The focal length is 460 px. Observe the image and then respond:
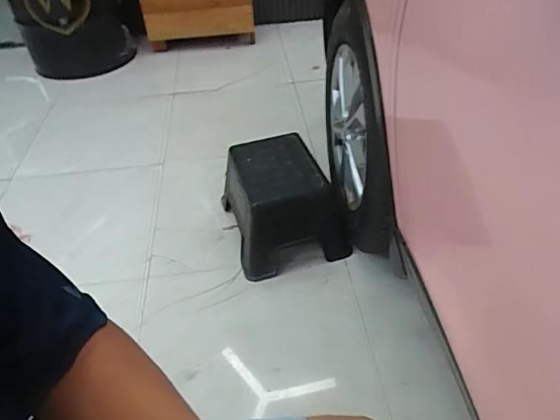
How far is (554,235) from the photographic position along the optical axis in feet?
4.414

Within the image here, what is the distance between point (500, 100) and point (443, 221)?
1.774 ft

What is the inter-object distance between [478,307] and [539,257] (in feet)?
0.924

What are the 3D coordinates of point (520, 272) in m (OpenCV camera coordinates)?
(0.758, 0.197, 1.452)

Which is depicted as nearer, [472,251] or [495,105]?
[495,105]

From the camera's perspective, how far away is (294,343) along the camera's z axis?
130.6 centimetres

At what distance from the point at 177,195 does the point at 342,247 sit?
2.876 feet

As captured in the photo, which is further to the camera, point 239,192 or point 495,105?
point 239,192

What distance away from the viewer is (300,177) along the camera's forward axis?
1424 mm

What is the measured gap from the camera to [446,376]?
3.522ft

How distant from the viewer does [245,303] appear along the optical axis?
1387 millimetres

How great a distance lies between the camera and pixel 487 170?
135.8 cm

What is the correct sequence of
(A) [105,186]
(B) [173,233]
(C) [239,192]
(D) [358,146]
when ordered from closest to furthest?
(D) [358,146], (C) [239,192], (B) [173,233], (A) [105,186]

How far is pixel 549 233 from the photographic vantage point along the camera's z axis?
135.9 centimetres

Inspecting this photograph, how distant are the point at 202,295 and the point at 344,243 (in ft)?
1.512

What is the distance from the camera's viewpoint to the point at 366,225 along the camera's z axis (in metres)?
1.345

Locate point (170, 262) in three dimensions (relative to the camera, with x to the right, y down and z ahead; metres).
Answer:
(-0.357, 0.170, 1.497)

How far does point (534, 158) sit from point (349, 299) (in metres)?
0.639

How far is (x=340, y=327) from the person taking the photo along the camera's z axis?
1.299 m

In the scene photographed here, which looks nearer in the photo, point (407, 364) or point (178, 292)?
point (407, 364)

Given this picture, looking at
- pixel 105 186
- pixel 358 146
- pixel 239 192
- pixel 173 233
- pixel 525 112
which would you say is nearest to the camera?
pixel 525 112

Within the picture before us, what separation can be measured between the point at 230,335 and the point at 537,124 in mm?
998

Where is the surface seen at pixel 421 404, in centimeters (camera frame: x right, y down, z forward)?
(32.3, 44.3, 105.1)
